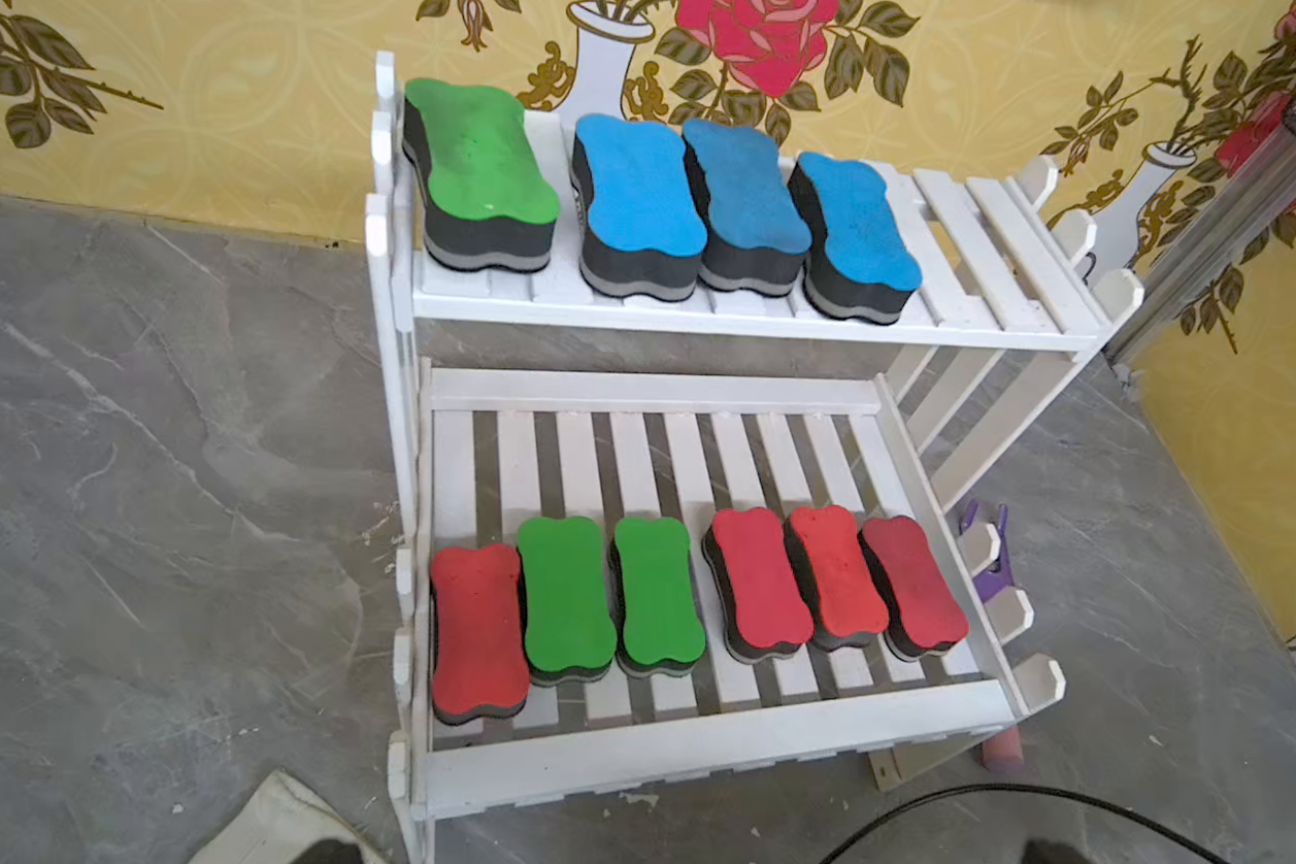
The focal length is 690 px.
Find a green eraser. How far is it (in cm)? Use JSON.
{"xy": [562, 549], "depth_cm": 31.7}
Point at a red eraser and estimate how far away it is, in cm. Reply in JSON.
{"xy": [472, 578], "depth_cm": 29.7}
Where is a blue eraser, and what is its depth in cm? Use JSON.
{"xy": [630, 175], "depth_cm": 23.3}
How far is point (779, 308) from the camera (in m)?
0.249
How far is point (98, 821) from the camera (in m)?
0.344
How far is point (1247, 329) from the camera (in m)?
0.727
